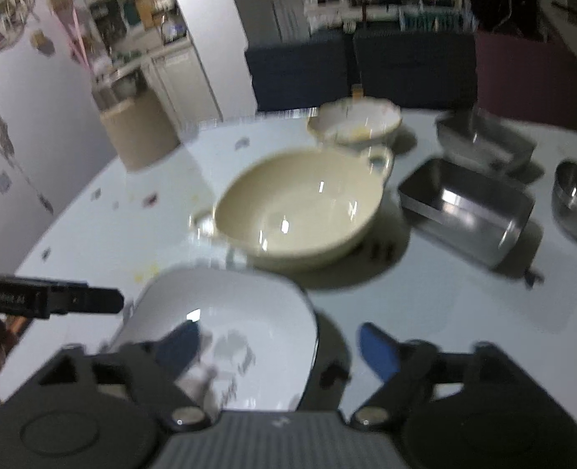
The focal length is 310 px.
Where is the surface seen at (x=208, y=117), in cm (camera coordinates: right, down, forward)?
(-67.0, -100.3, 245.6)

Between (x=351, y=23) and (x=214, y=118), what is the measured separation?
4.449 ft

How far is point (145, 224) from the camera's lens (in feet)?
1.50

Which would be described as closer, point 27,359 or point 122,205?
point 27,359

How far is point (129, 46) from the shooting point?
2533 mm

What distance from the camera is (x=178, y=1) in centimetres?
168.8

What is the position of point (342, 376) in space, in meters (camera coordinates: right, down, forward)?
(0.044, 0.113, 0.228)

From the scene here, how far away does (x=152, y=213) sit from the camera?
47.5 cm

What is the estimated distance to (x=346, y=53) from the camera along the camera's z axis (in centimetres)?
79.6

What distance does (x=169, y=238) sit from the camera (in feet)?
1.35

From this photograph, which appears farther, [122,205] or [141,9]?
[141,9]

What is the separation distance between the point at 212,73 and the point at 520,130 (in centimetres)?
222.4

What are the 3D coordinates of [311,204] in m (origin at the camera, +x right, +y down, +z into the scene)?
(0.028, -0.038, 0.386)

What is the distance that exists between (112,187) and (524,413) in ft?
2.39

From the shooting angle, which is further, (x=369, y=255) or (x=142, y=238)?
(x=142, y=238)

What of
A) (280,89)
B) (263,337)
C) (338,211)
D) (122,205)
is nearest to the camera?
(263,337)

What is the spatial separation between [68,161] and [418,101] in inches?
48.70

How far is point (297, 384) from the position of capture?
22.4 centimetres

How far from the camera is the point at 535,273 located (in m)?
0.24

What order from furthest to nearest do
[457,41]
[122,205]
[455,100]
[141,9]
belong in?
1. [141,9]
2. [455,100]
3. [457,41]
4. [122,205]

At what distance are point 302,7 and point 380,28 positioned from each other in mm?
740

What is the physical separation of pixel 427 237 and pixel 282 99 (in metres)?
0.88

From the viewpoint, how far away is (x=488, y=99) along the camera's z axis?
1.33 m
